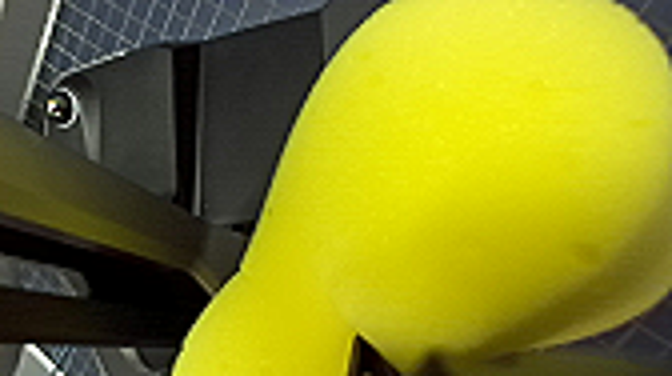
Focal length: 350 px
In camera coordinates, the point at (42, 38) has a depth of 0.838 meters.
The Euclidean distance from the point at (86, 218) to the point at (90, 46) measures 0.849 meters.
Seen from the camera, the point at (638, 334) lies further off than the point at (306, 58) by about 0.091 meters.
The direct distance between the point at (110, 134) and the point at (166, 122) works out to 0.087 meters.
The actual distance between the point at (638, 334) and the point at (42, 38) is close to 1.325 meters.
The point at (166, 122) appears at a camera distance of 0.425 meters.
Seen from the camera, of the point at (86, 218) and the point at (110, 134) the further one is the point at (110, 134).
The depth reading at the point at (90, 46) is 0.795 meters.
